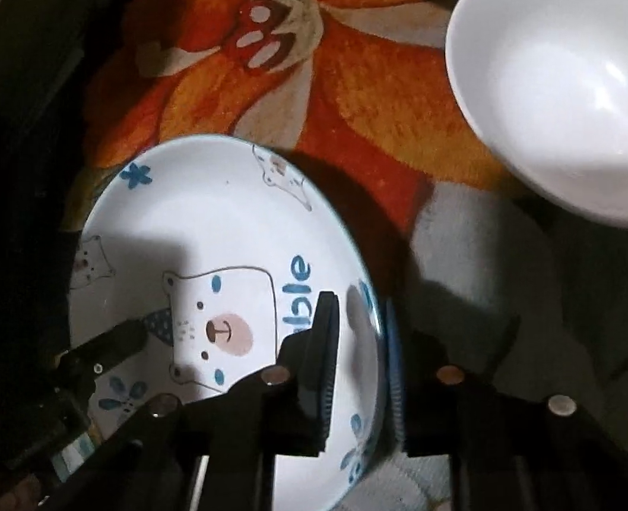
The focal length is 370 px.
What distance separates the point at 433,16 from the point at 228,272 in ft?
0.539

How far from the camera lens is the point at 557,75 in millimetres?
108

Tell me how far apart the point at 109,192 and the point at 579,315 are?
23.3 centimetres

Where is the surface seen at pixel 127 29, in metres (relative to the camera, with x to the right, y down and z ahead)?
(-0.177, -0.196, 0.252)

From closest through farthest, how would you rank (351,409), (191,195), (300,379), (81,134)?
(300,379), (351,409), (191,195), (81,134)

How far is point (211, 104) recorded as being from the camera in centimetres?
19.8

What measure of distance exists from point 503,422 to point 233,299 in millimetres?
136

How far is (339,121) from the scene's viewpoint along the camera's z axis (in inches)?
6.43

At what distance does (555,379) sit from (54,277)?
13.92 inches

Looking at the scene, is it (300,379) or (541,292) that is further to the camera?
(541,292)

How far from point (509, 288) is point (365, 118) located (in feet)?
0.323

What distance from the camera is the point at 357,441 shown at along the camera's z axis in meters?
0.126

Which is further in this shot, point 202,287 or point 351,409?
point 202,287

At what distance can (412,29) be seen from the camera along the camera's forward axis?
0.151 m

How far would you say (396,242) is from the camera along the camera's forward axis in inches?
5.85

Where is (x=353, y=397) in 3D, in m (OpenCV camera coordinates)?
(0.014, 0.054, 0.130)

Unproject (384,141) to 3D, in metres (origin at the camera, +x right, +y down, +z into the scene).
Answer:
(0.031, -0.050, 0.154)

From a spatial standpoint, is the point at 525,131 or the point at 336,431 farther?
the point at 336,431

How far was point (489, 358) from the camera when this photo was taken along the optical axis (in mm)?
130

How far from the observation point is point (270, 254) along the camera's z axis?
162mm

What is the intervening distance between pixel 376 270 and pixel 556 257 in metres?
0.076

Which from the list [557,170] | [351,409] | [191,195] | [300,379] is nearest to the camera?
[300,379]

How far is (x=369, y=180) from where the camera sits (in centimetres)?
15.5
